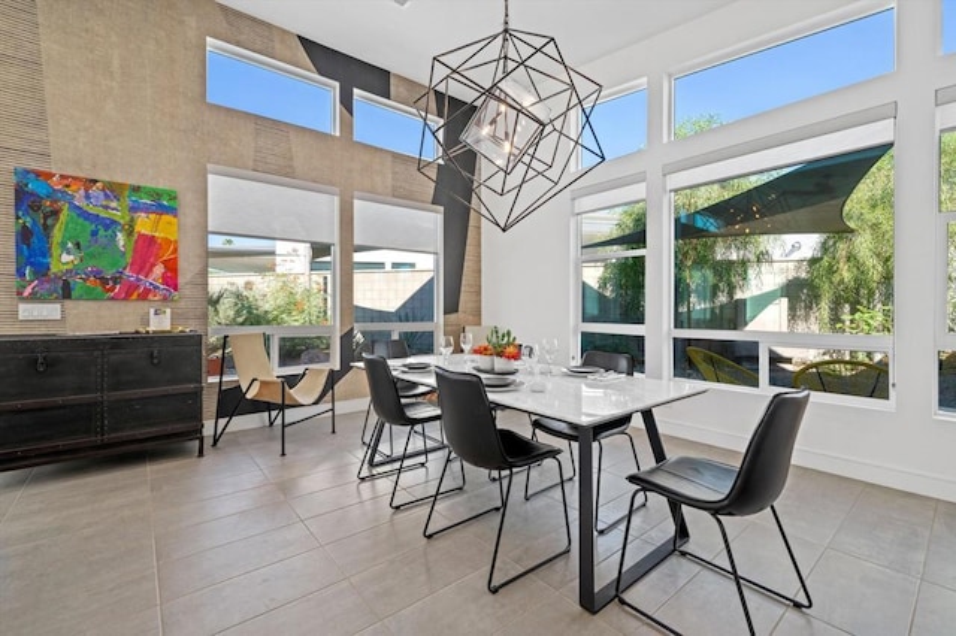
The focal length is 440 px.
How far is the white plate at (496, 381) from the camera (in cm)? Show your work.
Edge pixels: (480, 378), (517, 381)
Physical size ≈ 20.6 cm
Size in pixels = √((517 − 480)² + (381 − 378)²) = 37 px
Distance = focal length × physical size / size in pixels = 440 × 20.6 / 37 = 245.0 cm
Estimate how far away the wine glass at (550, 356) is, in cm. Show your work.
Edge pixels: (549, 339), (549, 374)
Physical size ≈ 23.9 cm
Size in pixels = 374 − 339 = 35 px
Distance = focal length × physical size / size in pixels = 440 × 23.9 / 35 = 300.5 cm
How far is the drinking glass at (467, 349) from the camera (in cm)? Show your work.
Edge pixels: (466, 331), (466, 364)
Physical size ≈ 25.5 cm
Size in pixels = 364 − 331 = 33 px
Distance = focal length × physical size / size in pixels = 440 × 25.5 / 33 = 340.0 cm
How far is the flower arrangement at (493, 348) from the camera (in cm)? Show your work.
Edge pixels: (470, 350), (521, 350)
Physical size ≈ 32.2 cm
Size in pixels = 521 − 470 = 51 px
Distance = focal length × physical size / size in pixels = 440 × 32.2 / 51 = 277.8 cm
